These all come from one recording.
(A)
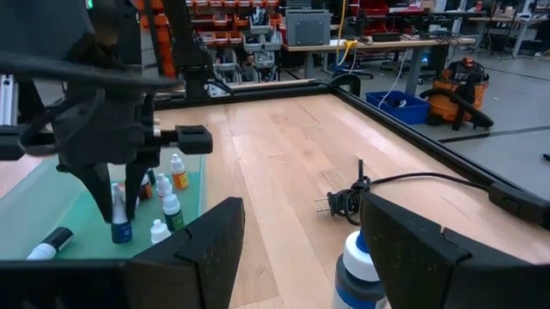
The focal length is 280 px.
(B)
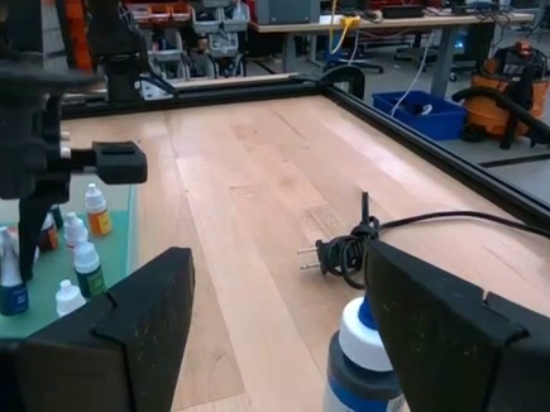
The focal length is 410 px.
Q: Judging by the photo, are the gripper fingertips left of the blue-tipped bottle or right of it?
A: Right
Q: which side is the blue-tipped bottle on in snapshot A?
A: Left
